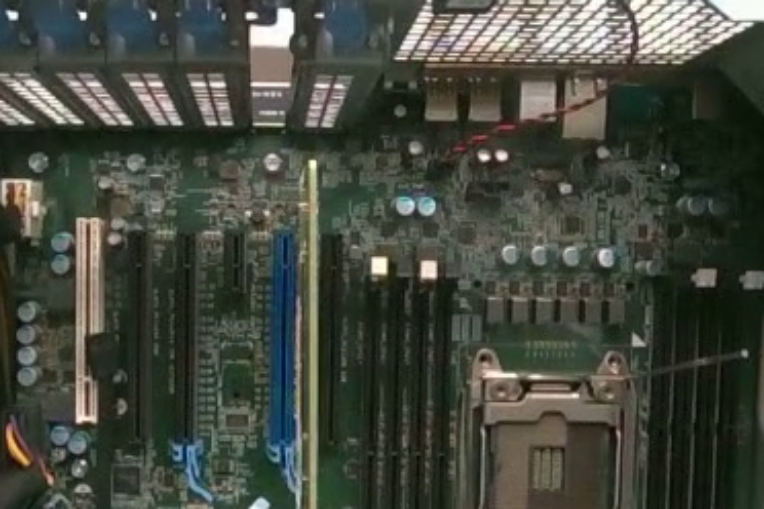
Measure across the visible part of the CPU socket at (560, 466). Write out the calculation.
Real size ≈ 7.5 cm
Edge pixels: (463, 465), (633, 468)
Size in pixels = √((633 − 463)² + (468 − 465)²) = 170 px
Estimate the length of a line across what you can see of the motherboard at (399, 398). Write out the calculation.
Real size ≈ 31.4 cm
Edge pixels: (21, 417), (752, 382)
Size in pixels = √((752 − 21)² + (417 − 382)²) = 732 px
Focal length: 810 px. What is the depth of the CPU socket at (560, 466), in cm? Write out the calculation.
Distance = focal length × real size ÷ size in pixels = 810 × 7.5 ÷ 170 = 35.7 cm
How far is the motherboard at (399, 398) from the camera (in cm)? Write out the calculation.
Distance = focal length × real size ÷ size in pixels = 810 × 31.4 ÷ 732 = 34.7 cm
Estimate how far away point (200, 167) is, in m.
0.347
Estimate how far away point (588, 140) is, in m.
0.319
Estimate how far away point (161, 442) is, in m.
0.352
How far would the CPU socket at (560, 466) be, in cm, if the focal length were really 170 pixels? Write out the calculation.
Distance = focal length × real size ÷ size in pixels = 170 × 7.5 ÷ 170 = 7.5 cm
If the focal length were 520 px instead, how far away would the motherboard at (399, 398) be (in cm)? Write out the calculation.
Distance = focal length × real size ÷ size in pixels = 520 × 31.4 ÷ 732 = 22.3 cm
